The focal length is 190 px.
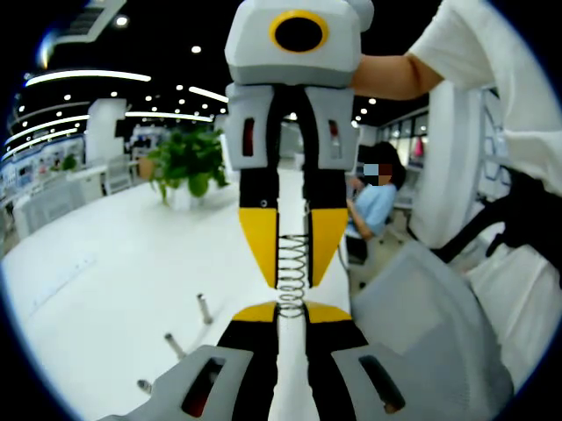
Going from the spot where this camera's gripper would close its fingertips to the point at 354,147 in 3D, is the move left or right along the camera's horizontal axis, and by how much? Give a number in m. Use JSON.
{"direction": "right", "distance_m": 0.038}

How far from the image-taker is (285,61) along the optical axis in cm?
7.8

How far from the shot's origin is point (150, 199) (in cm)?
69.4

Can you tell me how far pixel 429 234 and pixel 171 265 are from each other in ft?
8.703

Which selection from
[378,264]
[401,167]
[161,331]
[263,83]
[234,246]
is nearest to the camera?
[263,83]

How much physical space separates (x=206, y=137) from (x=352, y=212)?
788mm

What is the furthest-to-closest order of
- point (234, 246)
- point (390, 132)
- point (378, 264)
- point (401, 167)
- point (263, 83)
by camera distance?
point (390, 132) > point (378, 264) > point (401, 167) > point (234, 246) > point (263, 83)

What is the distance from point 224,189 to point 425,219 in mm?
2444

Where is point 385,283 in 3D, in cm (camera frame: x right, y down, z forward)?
(16.0, 11.2, 26.0)

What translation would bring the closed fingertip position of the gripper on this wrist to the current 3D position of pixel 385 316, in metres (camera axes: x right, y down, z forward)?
(0.145, 0.094, 0.108)

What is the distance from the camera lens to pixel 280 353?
20.2 cm

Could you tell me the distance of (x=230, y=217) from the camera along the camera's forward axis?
0.604 meters

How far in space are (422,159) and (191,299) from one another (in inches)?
119.07

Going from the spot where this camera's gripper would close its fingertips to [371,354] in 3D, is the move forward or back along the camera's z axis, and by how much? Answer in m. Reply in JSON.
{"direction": "back", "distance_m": 0.068}

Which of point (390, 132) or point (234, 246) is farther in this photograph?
point (390, 132)

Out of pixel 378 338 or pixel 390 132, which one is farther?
pixel 390 132

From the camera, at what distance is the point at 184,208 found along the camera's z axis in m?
0.618

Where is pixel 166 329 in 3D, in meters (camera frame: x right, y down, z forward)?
(-0.180, 0.171, 0.197)

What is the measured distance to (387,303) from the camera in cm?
23.5

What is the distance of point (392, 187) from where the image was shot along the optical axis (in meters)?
0.899

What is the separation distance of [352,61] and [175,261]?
1.439 ft

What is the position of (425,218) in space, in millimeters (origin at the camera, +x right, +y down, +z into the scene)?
(1859, 50, 2007)

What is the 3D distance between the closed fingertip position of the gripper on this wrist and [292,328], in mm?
171

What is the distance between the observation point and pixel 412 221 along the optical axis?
2.296 meters

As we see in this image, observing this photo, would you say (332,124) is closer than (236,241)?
Yes

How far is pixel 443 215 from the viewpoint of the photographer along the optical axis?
1720 millimetres

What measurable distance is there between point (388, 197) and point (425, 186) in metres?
1.775
